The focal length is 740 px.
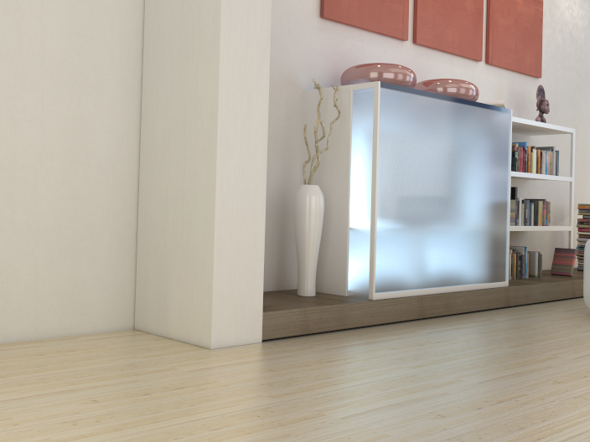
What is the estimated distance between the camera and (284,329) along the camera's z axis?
13.7 ft

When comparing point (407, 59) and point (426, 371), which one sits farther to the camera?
point (407, 59)

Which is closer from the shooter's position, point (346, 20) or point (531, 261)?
point (346, 20)

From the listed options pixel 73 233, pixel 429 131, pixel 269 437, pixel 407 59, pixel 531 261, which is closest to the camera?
pixel 269 437

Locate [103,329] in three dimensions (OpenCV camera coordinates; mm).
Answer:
(-1083, 613, 4178)

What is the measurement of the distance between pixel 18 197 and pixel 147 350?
1040 millimetres

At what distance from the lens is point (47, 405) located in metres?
2.67

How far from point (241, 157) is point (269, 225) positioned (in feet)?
3.91

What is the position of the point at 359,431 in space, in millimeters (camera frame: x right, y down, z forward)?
(212, 702, 2523)

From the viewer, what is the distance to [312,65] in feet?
17.3

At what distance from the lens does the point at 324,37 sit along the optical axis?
5363 millimetres

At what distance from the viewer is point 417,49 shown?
6160 mm

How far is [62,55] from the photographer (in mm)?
3927

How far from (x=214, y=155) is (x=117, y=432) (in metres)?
1.74

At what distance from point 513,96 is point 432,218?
265 cm

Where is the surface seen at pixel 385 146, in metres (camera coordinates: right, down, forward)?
(0.58, -0.48, 4.81)

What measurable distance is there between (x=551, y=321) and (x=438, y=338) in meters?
1.25

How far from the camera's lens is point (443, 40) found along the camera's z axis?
6.35 m

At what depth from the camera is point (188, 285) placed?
3.94 meters

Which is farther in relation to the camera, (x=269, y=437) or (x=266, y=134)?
(x=266, y=134)

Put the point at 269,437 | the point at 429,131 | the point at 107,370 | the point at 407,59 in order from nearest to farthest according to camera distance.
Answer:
1. the point at 269,437
2. the point at 107,370
3. the point at 429,131
4. the point at 407,59

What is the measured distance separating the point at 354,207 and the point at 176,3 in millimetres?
1739

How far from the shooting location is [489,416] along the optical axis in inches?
109
